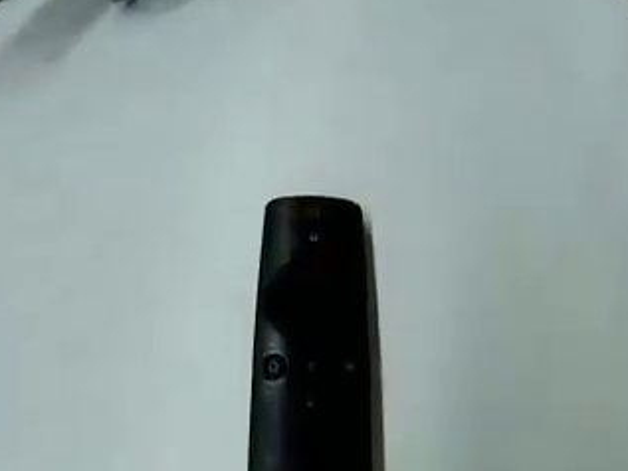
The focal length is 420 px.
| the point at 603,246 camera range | 15 cm |
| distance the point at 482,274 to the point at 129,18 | 37 cm |
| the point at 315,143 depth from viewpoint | 20 cm |
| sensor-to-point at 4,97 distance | 31 cm |
